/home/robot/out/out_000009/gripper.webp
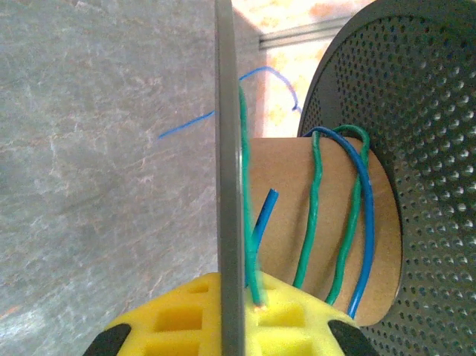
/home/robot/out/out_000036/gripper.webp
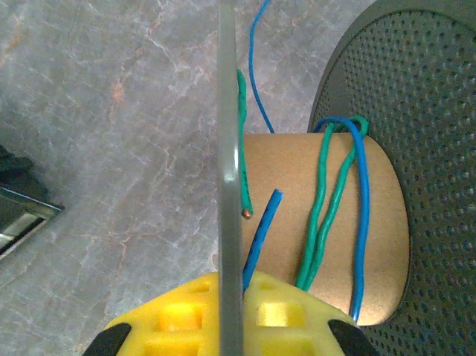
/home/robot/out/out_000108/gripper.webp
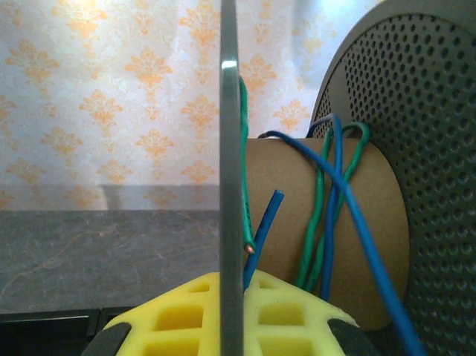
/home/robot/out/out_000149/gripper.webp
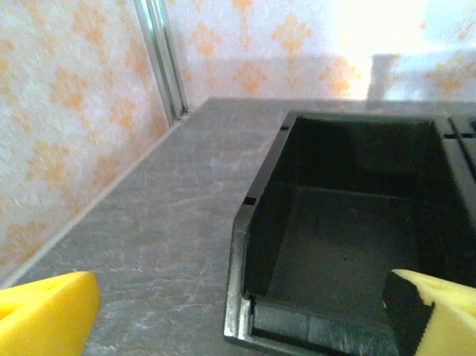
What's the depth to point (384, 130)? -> 228 mm.
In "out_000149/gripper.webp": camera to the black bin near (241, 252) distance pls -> 154 mm.
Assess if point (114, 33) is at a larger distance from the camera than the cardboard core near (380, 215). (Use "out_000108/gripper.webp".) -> Yes.
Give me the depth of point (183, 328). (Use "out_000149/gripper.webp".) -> 192 mm.
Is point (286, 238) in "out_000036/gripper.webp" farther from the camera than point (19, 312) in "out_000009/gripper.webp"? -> No.
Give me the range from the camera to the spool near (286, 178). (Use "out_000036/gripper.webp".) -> 135 mm.
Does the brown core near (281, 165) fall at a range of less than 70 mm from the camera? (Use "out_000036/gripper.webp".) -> No.
